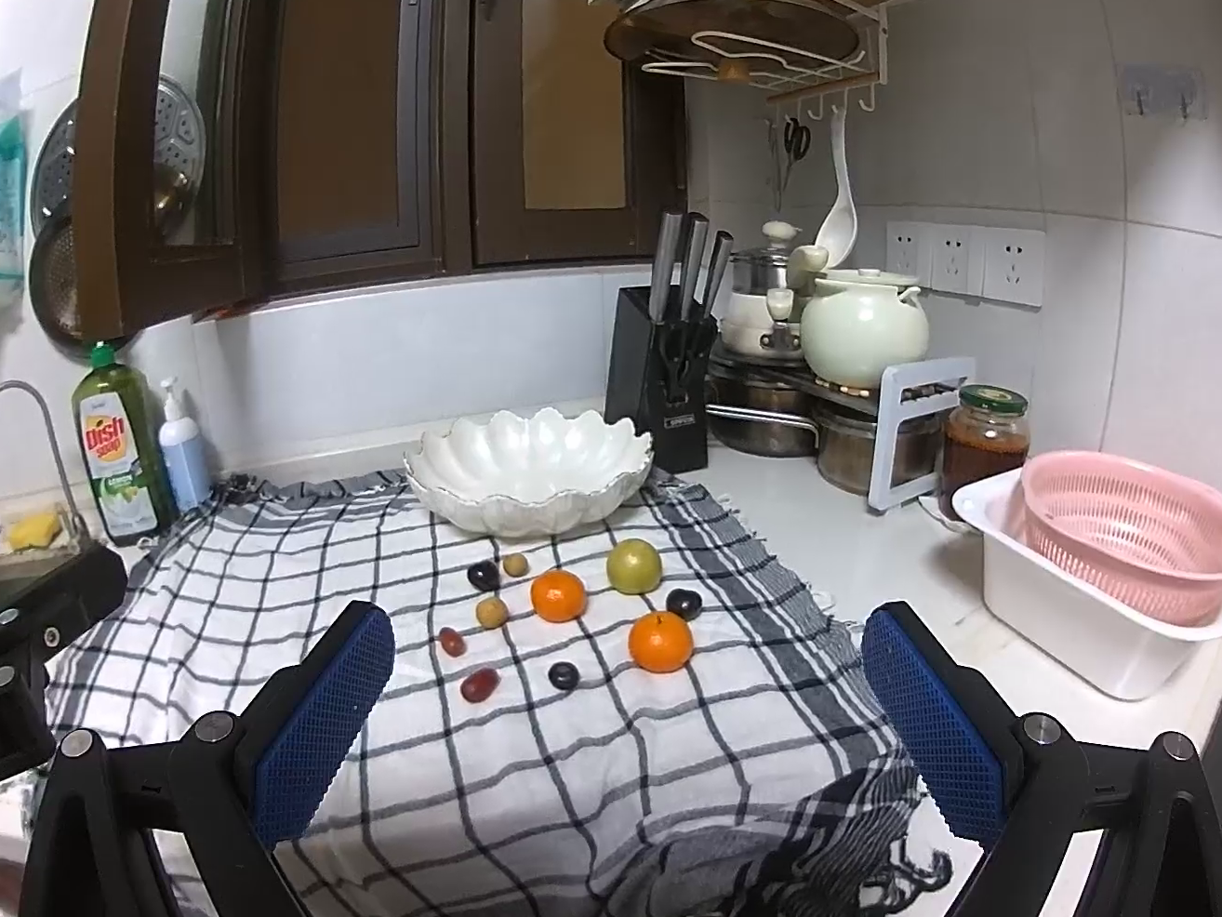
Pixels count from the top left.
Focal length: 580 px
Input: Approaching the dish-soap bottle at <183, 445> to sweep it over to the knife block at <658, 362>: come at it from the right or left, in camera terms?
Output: Left
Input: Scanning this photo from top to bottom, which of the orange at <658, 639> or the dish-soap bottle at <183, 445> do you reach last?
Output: The orange
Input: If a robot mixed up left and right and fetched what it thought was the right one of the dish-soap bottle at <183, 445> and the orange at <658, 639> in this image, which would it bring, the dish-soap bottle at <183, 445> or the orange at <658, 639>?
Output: The dish-soap bottle
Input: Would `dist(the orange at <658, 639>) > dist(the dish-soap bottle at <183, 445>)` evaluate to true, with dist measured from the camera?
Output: No
